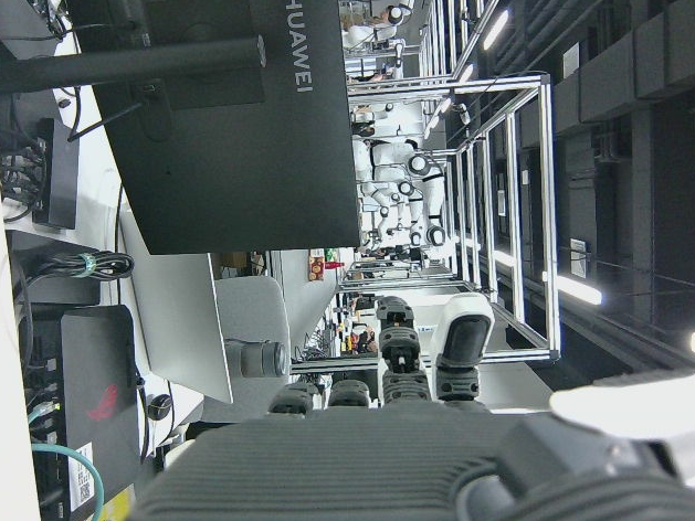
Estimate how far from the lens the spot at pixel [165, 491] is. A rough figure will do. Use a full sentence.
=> Seen from the camera, the spot at pixel [165, 491] lies at a depth of 82mm.
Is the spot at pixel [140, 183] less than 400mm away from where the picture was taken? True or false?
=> false
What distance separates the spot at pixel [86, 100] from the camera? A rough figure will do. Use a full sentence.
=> Seen from the camera, the spot at pixel [86, 100] lies at a depth of 752mm.
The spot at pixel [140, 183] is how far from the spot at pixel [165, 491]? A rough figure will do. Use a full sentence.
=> In the real scene, the spot at pixel [165, 491] and the spot at pixel [140, 183] are separated by 691mm, point to point.
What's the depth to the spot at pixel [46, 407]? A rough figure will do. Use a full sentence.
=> In this image, the depth of the spot at pixel [46, 407] is roughly 605mm.
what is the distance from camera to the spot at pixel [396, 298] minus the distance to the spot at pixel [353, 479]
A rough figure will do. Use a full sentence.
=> Behind the spot at pixel [353, 479], at a greater camera distance, sits the spot at pixel [396, 298], by 150mm.
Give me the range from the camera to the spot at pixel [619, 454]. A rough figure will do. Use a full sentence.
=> Measured from the camera, the spot at pixel [619, 454] is 69mm away.
